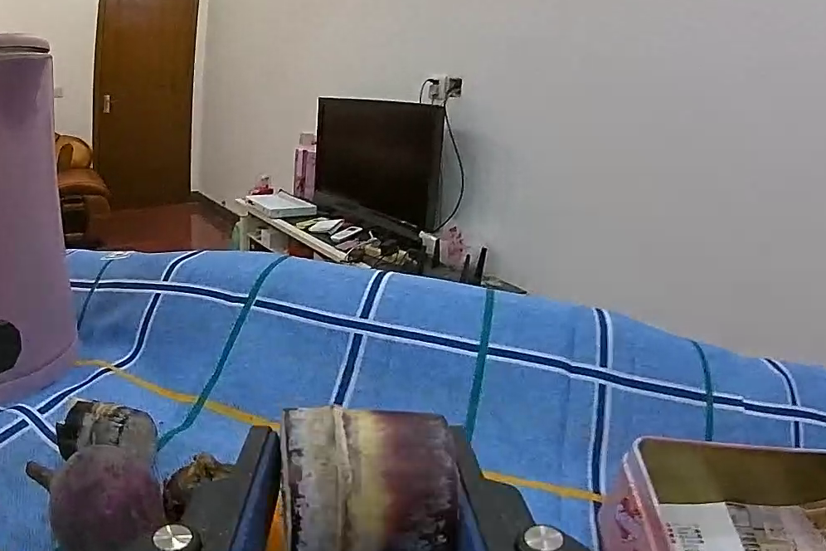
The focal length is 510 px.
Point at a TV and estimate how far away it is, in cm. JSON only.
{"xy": [381, 151], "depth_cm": 185.9}
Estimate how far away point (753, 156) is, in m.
0.886
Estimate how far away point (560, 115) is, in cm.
134.6
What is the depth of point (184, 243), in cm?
332.4
